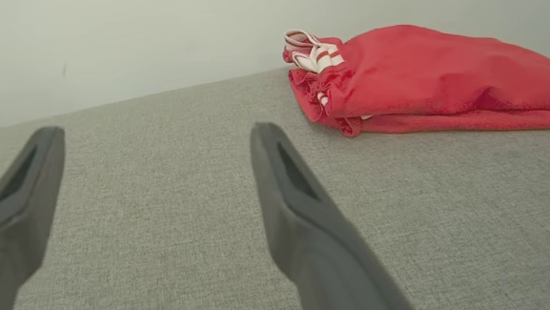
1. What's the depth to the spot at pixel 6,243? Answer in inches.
2.8 inches
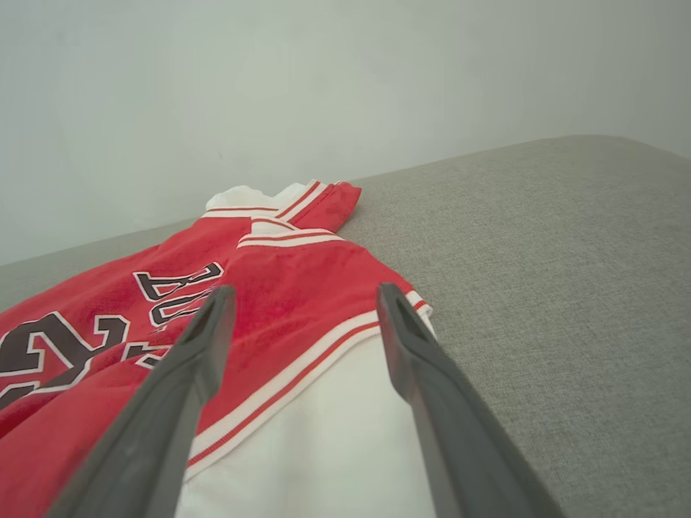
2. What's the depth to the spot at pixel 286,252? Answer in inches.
8.9 inches
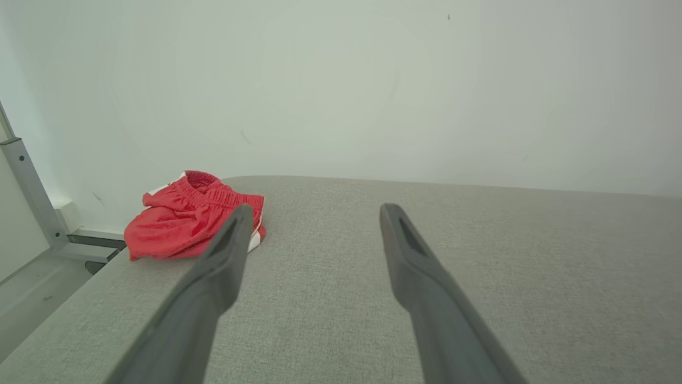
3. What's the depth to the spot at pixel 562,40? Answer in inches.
22.4 inches
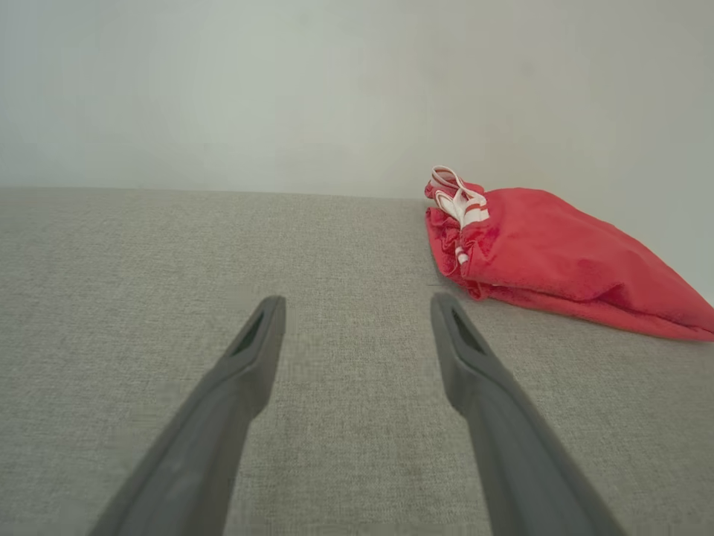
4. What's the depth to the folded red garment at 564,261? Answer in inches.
9.7 inches
